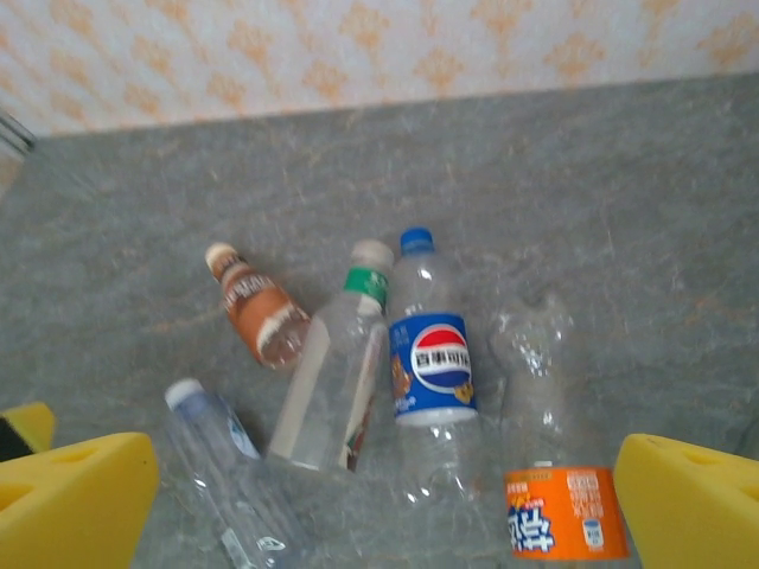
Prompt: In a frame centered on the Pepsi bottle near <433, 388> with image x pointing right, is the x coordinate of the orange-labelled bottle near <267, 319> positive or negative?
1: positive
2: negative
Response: 2

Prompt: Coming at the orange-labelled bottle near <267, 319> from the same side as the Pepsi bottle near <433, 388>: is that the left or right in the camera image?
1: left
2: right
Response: 2

